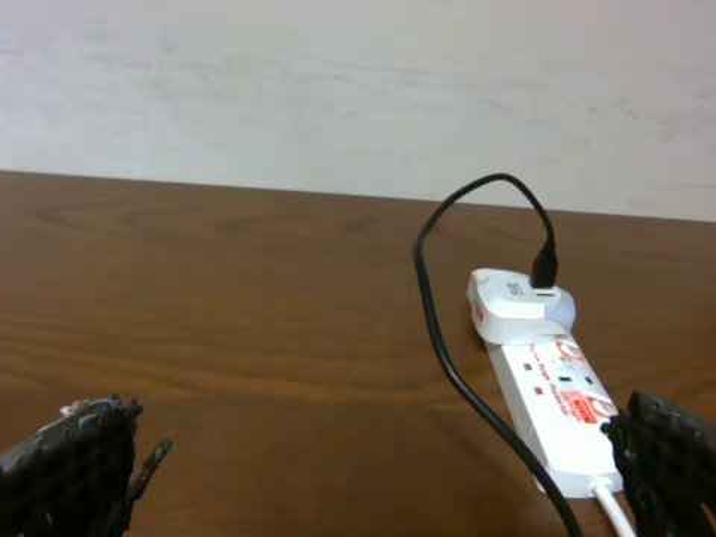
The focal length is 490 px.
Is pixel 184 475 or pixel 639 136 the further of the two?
pixel 639 136

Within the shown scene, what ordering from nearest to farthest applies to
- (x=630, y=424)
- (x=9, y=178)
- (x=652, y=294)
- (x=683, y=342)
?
(x=630, y=424) → (x=683, y=342) → (x=652, y=294) → (x=9, y=178)

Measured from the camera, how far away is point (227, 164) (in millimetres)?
607

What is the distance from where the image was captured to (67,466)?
0.076 m

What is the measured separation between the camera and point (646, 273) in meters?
0.489

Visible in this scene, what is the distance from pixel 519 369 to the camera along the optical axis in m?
0.330

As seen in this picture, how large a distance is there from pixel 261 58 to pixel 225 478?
0.448 meters

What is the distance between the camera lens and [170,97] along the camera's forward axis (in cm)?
56.5

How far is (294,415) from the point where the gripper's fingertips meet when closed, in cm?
22.5

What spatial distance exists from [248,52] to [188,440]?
42.7 centimetres

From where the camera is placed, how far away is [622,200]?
63.4cm

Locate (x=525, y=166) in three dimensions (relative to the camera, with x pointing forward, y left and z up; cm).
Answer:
(61.0, -21.4, 13.0)

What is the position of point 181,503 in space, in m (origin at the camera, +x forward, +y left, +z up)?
(0.255, 0.093, -0.124)

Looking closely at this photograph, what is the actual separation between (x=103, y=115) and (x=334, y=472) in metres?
0.512

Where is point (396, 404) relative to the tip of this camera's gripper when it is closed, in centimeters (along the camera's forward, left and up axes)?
(22.4, -2.4, -5.5)

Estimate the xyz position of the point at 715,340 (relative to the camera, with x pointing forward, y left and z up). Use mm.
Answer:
(404, -304, -62)

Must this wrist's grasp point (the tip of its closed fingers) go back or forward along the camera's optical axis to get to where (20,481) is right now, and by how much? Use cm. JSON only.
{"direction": "back", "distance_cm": 2.7}

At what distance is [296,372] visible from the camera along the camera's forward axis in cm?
34.1

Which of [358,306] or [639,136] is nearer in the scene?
[358,306]

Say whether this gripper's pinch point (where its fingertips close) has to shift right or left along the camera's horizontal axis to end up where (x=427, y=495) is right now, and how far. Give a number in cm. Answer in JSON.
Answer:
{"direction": "right", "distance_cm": 3.7}

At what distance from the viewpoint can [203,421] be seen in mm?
302

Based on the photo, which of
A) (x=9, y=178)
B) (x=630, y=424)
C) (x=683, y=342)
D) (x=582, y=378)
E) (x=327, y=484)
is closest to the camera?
(x=630, y=424)

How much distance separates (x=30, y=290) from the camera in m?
0.410

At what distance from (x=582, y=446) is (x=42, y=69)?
0.649 m

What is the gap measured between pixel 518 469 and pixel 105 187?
0.556m

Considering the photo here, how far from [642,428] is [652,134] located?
2.067ft

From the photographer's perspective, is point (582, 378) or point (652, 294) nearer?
point (582, 378)
